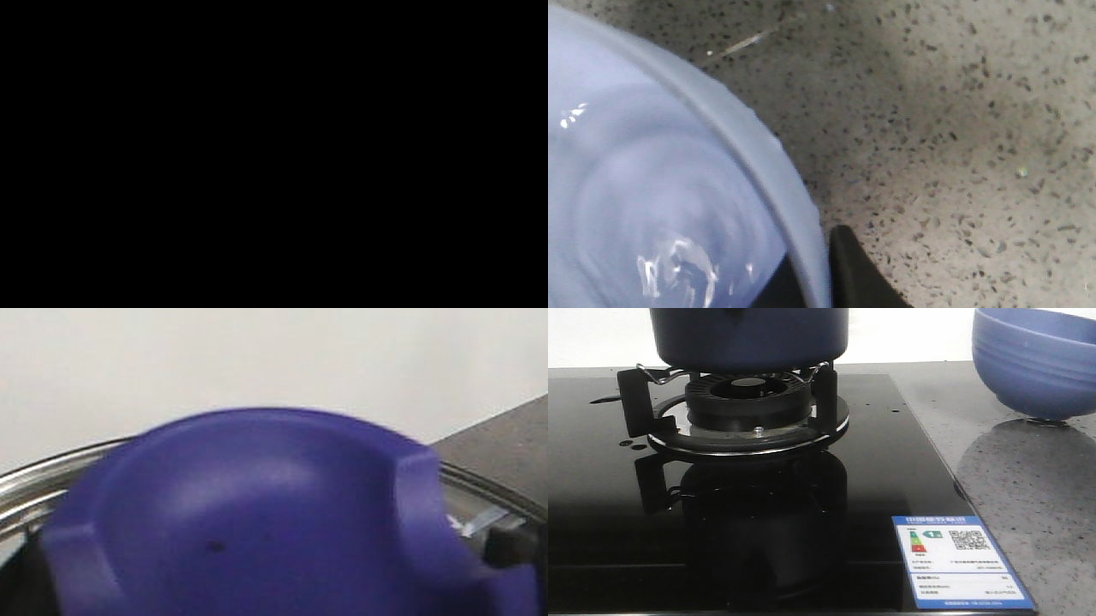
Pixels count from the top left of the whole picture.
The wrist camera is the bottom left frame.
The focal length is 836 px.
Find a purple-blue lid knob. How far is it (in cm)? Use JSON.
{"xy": [290, 567], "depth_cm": 11.0}
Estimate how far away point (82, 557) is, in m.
0.095
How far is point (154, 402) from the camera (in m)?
0.515
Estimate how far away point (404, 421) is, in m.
0.654
